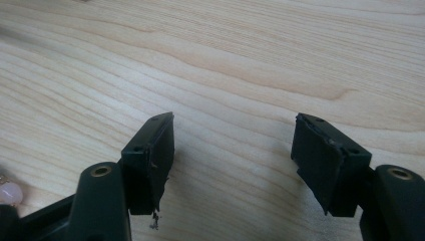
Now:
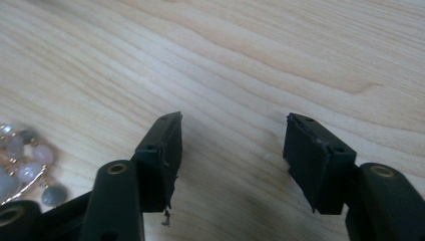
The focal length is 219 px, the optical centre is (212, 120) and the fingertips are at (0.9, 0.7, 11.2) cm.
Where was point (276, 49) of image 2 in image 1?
[252, 66]
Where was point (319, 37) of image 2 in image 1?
[291, 52]
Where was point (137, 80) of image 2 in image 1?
[117, 106]
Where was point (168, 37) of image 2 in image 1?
[147, 63]
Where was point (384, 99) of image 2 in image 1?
[361, 103]
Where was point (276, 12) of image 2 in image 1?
[248, 34]
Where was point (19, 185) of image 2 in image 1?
out of view
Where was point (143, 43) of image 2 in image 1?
[122, 71]
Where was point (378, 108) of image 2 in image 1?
[357, 112]
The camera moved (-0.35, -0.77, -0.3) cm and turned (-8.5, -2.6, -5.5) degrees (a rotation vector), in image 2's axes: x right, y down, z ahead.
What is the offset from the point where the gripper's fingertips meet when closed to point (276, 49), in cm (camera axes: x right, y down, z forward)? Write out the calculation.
Match in image 1: (252, 66)
Lens distortion: small
With the camera's turn undone = (252, 66) rotated by (8.5, 2.6, 5.5) degrees = (272, 34)
Disparity in y = 34 - 49 = -15 px
Pixels from centre = 34 - 120 = -86 px
Depth = (focal length · move down - pixels from centre · move ahead) / disparity = (219 · (-0.77) - (-86) · (-0.3)) / (-15) = (-168.63 - 25.8) / (-15) = -194.43 / (-15) = 13.0 cm
Right of the camera = (x - centre x) · depth / focal length = (276 - 212) · 13.0 / 219 = 3.8 cm
Down from the camera = (y - centre y) · depth / focal length = (49 - 120) · 13.0 / 219 = -4.2 cm
Offset = (right, down, depth) - fingertips = (3.8, -4.2, 13.0) - (0.9, 0.7, 11.2) = (2.9, -4.9, 1.8) cm
Between the fingers? no
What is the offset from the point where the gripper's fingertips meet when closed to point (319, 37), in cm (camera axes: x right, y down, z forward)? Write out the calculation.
Match in image 1: (291, 52)
Lens distortion: small
With the camera's turn undone = (291, 52) rotated by (8.5, 2.6, 5.5) degrees = (316, 22)
Disparity in y = 22 - 37 = -15 px
Pixels from centre = 22 - 120 = -98 px
Depth = (focal length · move down - pixels from centre · move ahead) / disparity = (219 · (-0.77) - (-98) · (-0.3)) / (-15) = (-168.63 - 29.4) / (-15) = -198.03 / (-15) = 13.2 cm
Right of the camera = (x - centre x) · depth / focal length = (319 - 212) · 13.2 / 219 = 6.4 cm
Down from the camera = (y - centre y) · depth / focal length = (37 - 120) · 13.2 / 219 = -5.0 cm
Offset = (right, down, depth) - fingertips = (6.4, -5.0, 13.2) - (0.9, 0.7, 11.2) = (5.5, -5.7, 2.0) cm
Between the fingers? no
